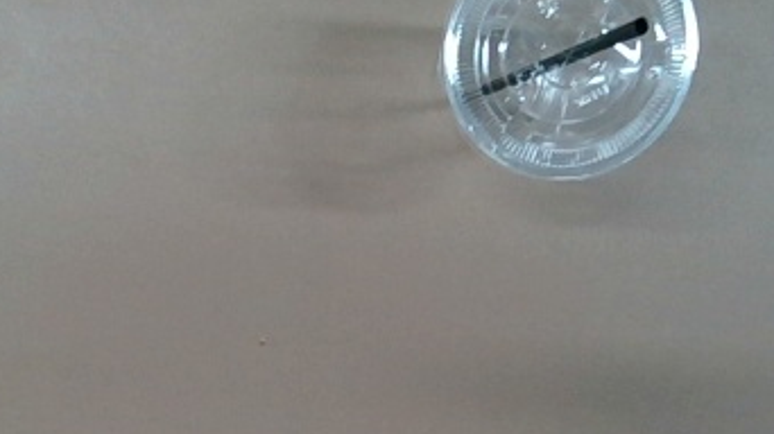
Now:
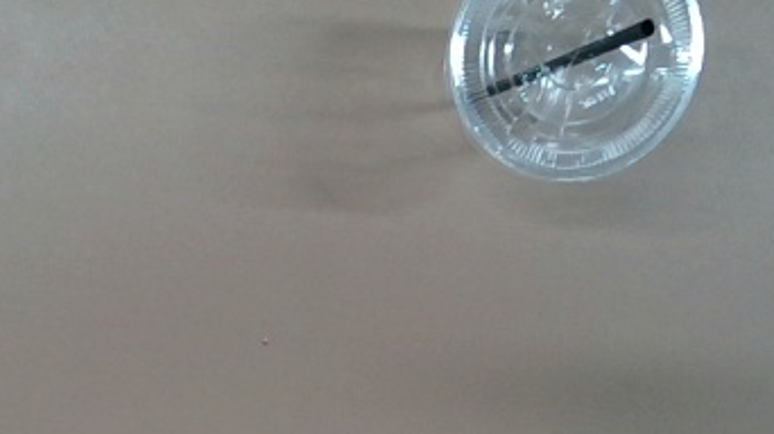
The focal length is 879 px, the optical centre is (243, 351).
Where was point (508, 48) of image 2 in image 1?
[502, 47]
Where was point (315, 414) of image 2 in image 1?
[312, 414]
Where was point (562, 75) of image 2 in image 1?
[557, 74]
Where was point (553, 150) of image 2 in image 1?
[548, 149]
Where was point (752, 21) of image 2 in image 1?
[748, 19]
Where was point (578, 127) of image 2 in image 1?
[573, 126]
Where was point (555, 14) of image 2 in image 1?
[549, 13]
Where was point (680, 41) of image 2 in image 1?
[674, 39]
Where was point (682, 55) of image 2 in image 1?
[676, 53]
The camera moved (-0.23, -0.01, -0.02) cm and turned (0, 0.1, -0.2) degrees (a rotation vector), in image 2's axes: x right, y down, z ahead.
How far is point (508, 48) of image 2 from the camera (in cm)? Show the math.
In image 1: (502, 47)
Lens distortion: small
Without the rotation = (502, 47) rotated by (0, -0.1, 0.2) degrees = (501, 48)
Disparity in x = 501 - 508 = -7 px, too small to triangulate
Depth by eye ≈ 36.0 cm
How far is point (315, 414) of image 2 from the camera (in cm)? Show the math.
In image 1: (312, 414)
Lens distortion: small
Without the rotation = (312, 414) rotated by (0, -0.1, 0.2) degrees = (310, 414)
Disparity in x = 310 - 315 = -5 px, too small to triangulate
Depth by eye ≈ 52.8 cm
